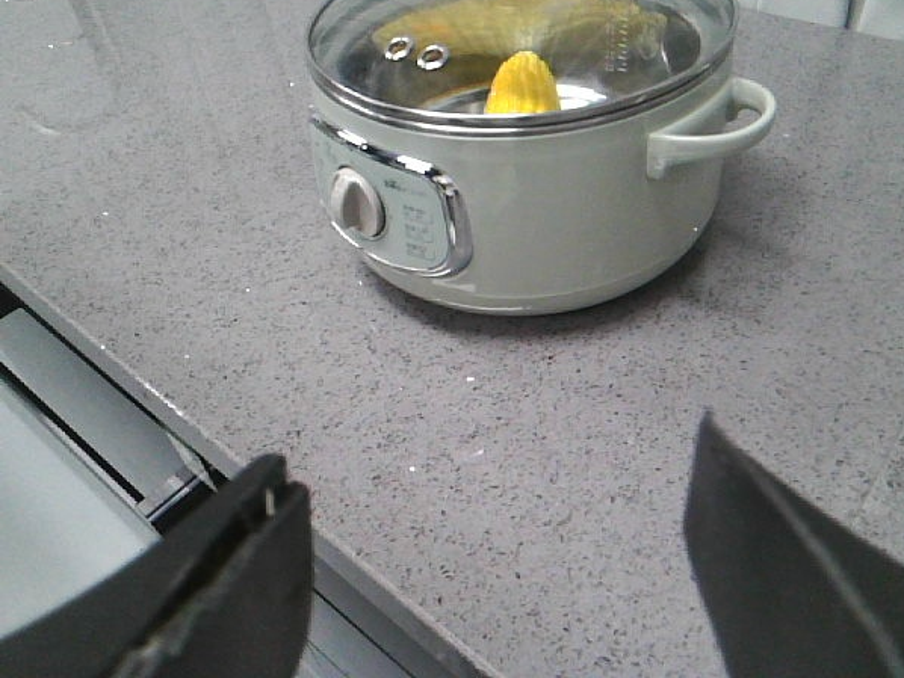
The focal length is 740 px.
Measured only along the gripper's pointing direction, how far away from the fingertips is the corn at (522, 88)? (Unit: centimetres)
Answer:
38.1 centimetres in the pointing direction.
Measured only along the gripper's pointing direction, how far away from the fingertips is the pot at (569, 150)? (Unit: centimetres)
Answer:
24.8 centimetres in the pointing direction.
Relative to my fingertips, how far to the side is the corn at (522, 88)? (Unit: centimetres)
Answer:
Maybe 2.1 centimetres right.
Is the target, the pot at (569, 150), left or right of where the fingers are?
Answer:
Right.
